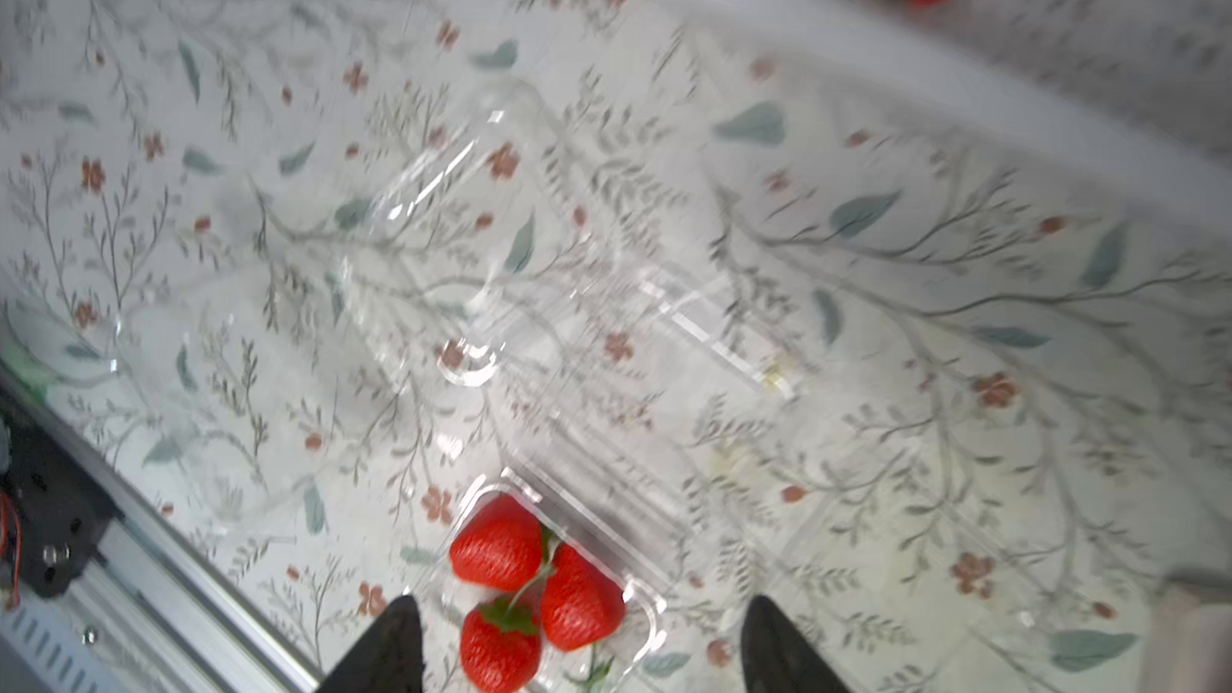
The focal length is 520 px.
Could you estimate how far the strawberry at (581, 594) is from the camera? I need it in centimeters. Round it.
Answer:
22
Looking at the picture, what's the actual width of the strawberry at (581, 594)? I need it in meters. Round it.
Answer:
0.03
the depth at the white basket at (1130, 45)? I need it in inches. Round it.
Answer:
8
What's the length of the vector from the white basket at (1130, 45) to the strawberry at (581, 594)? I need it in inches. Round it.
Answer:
12
